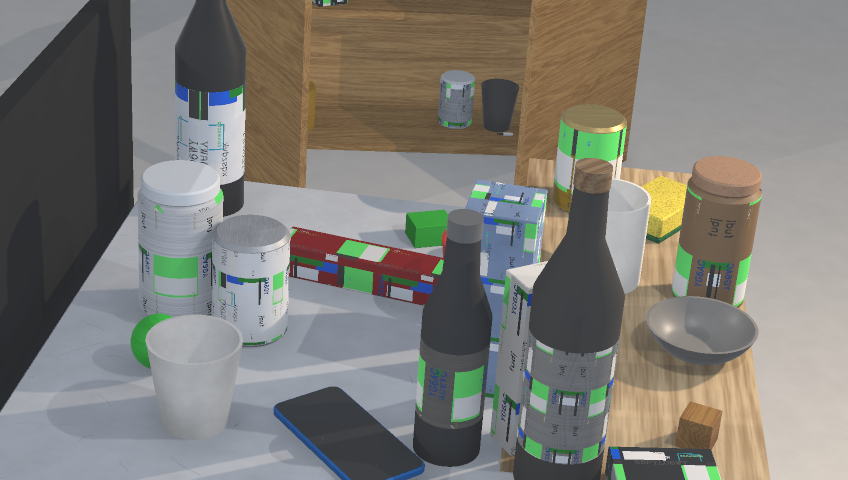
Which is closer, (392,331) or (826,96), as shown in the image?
(392,331)

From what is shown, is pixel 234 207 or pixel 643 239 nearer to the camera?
pixel 643 239

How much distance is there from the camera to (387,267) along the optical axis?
173.9 centimetres

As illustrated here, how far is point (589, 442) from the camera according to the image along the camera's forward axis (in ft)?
4.729

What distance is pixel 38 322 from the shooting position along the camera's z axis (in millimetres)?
1715

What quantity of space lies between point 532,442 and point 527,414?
2.5 centimetres

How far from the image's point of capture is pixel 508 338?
58.46 inches

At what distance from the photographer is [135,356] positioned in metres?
1.593

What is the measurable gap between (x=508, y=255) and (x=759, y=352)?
1562 mm

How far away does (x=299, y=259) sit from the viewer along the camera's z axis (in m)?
1.767

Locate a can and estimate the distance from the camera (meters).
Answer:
[252,277], 1.614 meters

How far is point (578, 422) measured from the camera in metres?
1.426

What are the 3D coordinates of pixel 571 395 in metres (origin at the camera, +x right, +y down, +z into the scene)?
(0.122, 0.128, 1.413)

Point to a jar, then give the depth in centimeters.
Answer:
(177,237), 162.9 centimeters

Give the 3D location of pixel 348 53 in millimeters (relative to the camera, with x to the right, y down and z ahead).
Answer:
(-164, -405, 3719)

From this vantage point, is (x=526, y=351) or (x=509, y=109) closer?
(x=526, y=351)

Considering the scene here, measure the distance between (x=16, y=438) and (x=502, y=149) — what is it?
87.90 inches

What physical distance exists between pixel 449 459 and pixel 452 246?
20.2 cm

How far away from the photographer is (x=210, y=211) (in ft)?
5.359
